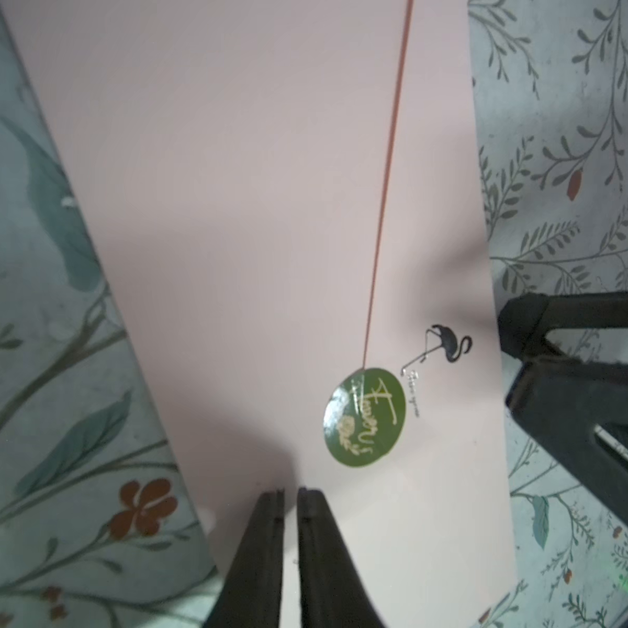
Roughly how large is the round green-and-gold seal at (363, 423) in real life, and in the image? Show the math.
Real size: about 2.7 cm
Opposite edges: (357, 467), (372, 368)
Apparent size = sqrt((372 - 357)^2 + (467 - 368)^2) = 100 px
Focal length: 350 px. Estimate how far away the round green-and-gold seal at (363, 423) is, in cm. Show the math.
Depth = focal length * real size / apparent size = 350 * 2.7 / 100 = 9.5 cm
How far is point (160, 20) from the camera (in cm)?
6.8
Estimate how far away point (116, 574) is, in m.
0.08
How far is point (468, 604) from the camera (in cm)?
13.8
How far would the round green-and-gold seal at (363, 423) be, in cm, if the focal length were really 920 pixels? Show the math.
Depth = focal length * real size / apparent size = 920 * 2.7 / 100 = 24.8 cm
